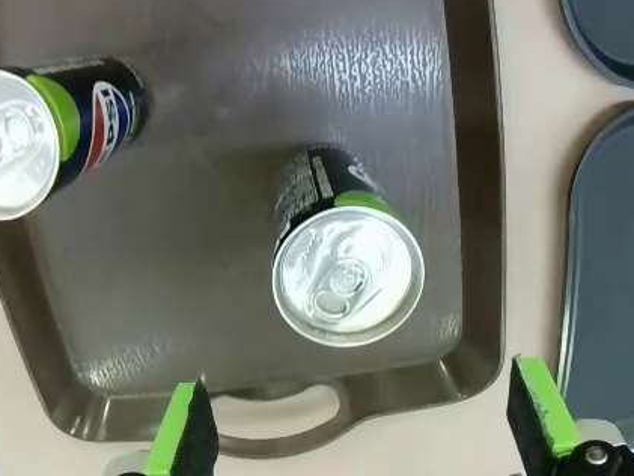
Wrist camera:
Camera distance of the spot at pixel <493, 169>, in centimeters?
28.1cm
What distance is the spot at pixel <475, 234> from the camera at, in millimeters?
304mm
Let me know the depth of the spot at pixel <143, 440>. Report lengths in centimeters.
32.2cm
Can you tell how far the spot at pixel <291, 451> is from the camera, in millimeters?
316mm
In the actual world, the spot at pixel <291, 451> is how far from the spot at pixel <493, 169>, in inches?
8.0in
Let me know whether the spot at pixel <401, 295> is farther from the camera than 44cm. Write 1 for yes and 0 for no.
0
